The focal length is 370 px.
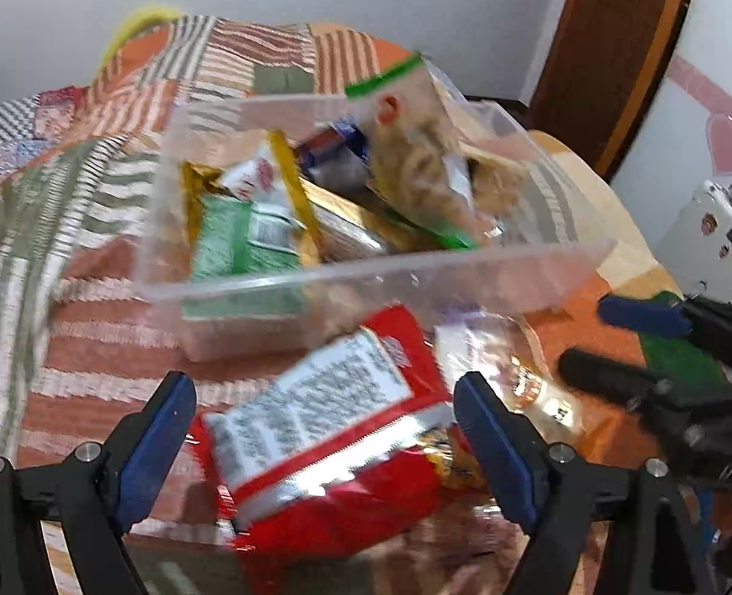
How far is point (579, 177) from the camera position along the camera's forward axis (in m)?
0.340

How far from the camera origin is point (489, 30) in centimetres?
155.5

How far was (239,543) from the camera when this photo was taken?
0.111 m

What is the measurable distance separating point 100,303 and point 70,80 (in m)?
1.461

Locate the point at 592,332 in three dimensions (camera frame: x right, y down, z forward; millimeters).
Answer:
(165, 27, 234)

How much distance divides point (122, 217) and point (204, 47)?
1.338 feet

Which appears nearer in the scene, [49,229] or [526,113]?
[49,229]

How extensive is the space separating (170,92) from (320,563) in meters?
0.525

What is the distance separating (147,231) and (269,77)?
47.4 cm

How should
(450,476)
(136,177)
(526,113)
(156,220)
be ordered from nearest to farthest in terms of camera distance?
1. (450,476)
2. (156,220)
3. (136,177)
4. (526,113)

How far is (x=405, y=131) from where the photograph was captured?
0.160 meters

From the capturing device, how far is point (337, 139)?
0.700 feet

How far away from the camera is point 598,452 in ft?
0.563

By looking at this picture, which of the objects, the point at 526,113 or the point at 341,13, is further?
the point at 526,113

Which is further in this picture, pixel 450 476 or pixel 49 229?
pixel 49 229

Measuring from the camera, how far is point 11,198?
0.221 meters

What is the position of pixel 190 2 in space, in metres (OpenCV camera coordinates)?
(-0.619, -1.093, 0.933)

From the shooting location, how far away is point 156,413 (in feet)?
0.262

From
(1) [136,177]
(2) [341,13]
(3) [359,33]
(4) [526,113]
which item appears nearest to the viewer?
(1) [136,177]

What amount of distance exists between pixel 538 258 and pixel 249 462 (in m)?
0.162

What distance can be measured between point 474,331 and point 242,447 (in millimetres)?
114

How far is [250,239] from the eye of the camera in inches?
6.31

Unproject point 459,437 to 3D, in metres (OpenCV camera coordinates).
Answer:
(0.034, 0.049, 0.123)
